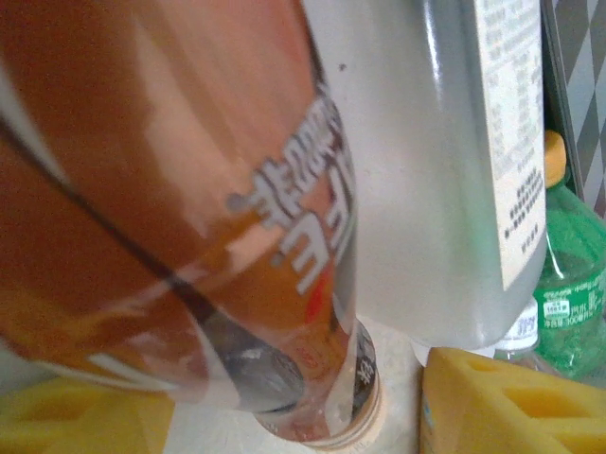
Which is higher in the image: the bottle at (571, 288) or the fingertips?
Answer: the bottle at (571, 288)
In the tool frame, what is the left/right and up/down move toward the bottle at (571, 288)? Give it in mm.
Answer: right: 128 millimetres and down: 29 millimetres
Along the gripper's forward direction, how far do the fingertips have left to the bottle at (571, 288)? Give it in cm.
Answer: ~7.4 centimetres
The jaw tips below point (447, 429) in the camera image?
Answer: no
